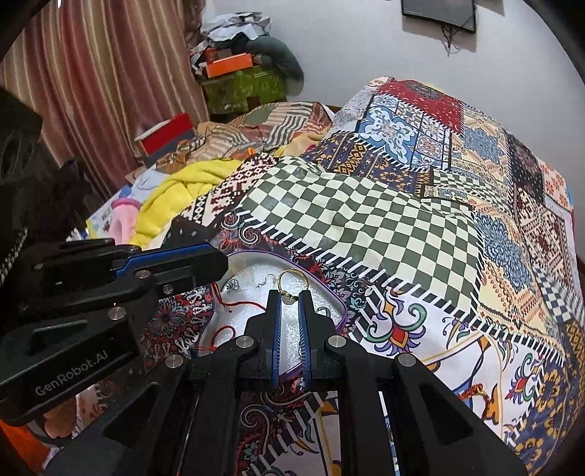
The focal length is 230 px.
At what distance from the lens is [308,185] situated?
0.24 metres

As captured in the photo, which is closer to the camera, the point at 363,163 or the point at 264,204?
the point at 264,204

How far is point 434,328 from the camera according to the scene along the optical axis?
0.407 ft

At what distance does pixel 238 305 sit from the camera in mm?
155

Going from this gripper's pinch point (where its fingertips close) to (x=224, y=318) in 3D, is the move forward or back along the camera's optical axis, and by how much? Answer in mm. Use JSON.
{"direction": "forward", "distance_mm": 19}

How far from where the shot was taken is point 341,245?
189mm

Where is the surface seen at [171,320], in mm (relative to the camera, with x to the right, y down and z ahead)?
(-98, 67, 170)

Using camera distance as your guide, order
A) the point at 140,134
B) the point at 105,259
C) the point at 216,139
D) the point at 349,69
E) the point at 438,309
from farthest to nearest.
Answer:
the point at 140,134 → the point at 349,69 → the point at 216,139 → the point at 438,309 → the point at 105,259

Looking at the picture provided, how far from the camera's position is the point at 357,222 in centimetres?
20.2

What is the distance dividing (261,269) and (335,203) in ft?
0.33

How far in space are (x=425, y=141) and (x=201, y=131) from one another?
78.5 cm

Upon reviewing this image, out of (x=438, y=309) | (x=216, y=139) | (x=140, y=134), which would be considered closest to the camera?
(x=438, y=309)

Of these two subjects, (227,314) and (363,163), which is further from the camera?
(363,163)

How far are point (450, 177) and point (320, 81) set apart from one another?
1345mm

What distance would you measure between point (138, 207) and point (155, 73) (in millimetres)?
1337

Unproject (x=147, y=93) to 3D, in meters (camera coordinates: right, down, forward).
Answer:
(-0.960, -1.038, 1.104)

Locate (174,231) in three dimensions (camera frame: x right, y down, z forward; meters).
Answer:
(-0.133, -0.012, 0.248)

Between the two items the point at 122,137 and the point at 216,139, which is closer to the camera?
the point at 216,139

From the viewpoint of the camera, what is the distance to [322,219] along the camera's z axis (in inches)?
8.45

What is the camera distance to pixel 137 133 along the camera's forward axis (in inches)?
47.64

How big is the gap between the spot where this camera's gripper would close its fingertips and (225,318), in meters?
0.05

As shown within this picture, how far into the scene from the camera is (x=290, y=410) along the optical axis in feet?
0.40

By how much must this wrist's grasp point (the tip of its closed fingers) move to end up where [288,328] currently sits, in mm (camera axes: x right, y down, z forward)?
(1, 18, 7)

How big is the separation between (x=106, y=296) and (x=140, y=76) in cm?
175.7

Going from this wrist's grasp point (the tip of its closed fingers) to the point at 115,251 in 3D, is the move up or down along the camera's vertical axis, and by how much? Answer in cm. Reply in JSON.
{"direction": "up", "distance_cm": 3.1}

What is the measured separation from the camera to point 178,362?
0.208 ft

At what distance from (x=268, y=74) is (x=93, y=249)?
1.58 metres
